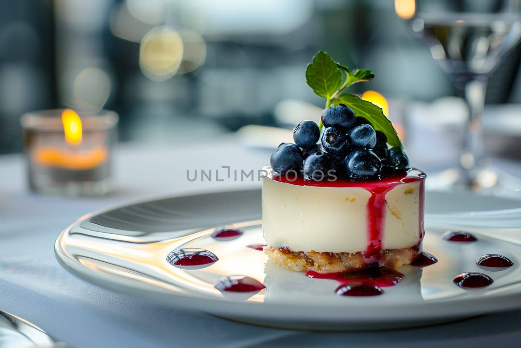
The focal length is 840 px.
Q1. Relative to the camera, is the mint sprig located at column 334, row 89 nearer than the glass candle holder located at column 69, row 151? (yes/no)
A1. yes

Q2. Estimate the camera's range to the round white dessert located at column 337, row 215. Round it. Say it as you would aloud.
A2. thirty-eight centimetres

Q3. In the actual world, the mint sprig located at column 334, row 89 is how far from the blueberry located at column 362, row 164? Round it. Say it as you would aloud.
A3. four centimetres

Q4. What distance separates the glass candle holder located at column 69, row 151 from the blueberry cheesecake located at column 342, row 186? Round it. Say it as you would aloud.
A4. twenty centimetres

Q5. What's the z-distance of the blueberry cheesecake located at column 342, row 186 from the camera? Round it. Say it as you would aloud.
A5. thirty-seven centimetres

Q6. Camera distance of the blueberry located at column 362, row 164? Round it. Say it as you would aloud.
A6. thirty-seven centimetres

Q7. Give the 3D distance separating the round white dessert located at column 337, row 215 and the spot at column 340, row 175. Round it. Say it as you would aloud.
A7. two centimetres

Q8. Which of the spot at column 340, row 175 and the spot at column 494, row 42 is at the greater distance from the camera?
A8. the spot at column 494, row 42

